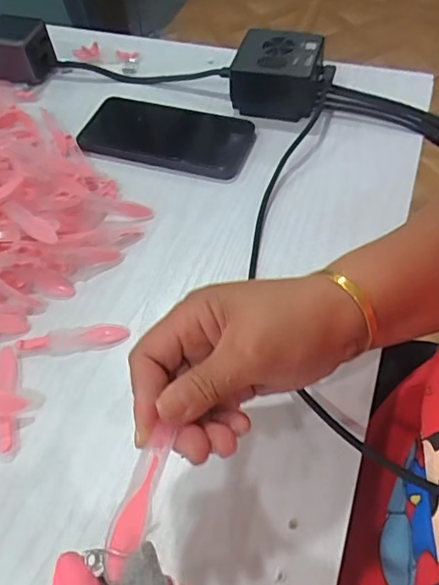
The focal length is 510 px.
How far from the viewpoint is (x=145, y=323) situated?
0.366 meters

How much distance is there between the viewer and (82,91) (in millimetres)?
551

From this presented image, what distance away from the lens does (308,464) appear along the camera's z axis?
302 millimetres

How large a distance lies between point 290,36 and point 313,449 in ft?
1.254

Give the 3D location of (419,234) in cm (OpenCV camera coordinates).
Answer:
(11.8, -3.4, 29.7)

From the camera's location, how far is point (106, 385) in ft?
1.120

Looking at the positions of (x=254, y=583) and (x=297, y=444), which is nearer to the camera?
(x=254, y=583)

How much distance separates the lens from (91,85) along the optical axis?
1.799 ft

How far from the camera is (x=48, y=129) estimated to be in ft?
1.593

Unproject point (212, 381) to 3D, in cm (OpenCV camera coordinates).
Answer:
(-0.3, 4.1, 23.3)

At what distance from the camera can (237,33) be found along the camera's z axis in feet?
7.742

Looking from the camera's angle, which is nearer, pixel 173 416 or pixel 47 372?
pixel 173 416

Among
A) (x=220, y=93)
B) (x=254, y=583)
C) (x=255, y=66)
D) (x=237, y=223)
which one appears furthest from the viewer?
(x=220, y=93)

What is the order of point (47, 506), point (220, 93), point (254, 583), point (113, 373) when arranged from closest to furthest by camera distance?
point (254, 583)
point (47, 506)
point (113, 373)
point (220, 93)

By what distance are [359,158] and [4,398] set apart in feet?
1.149

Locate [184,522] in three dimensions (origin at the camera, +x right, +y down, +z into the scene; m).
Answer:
(-0.020, 0.130, 0.289)

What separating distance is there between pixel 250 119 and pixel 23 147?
0.681ft

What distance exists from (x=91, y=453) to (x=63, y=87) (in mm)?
417

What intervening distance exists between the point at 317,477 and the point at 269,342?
0.380 ft

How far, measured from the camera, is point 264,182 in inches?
17.37

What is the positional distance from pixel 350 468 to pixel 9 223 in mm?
299

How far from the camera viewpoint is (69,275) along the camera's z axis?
395mm

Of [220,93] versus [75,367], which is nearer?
[75,367]
